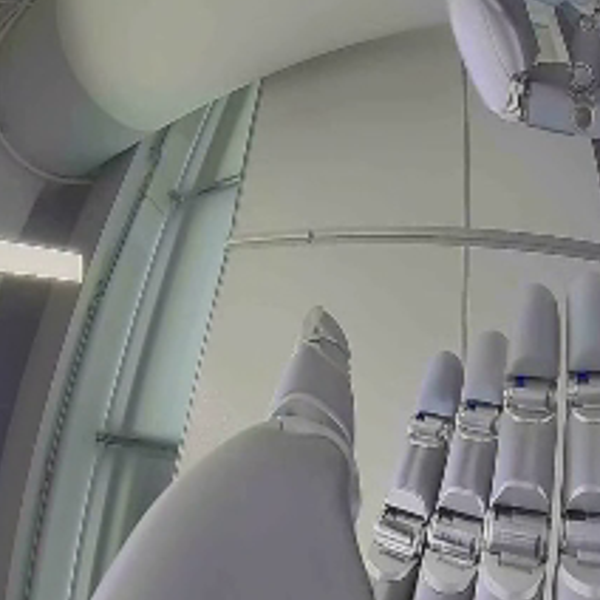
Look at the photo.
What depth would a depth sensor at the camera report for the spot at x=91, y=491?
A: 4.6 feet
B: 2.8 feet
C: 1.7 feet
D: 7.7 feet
A: 4.6 feet
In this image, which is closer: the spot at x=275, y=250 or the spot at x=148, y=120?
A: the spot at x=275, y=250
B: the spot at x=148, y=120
A: the spot at x=275, y=250
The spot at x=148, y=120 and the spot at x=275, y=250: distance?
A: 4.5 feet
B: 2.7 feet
B: 2.7 feet
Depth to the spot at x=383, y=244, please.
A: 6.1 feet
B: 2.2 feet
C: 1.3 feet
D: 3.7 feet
D: 3.7 feet
